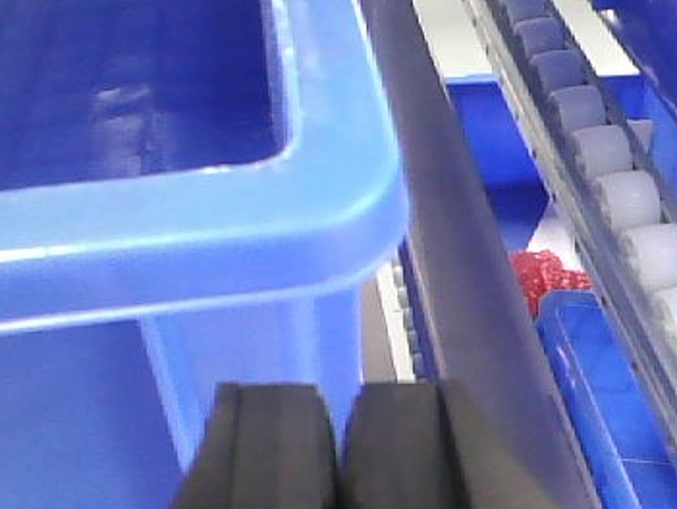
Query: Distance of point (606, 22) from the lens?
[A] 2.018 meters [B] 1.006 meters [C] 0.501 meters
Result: [C]
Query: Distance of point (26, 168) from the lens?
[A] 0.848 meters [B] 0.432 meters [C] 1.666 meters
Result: [B]
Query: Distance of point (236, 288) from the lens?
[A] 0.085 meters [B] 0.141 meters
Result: [B]
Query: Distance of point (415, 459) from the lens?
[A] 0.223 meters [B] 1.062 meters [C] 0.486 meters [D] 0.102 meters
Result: [D]
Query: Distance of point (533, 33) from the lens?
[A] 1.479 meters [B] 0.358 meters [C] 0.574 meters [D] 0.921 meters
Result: [C]
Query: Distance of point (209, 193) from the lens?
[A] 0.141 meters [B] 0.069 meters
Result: [A]
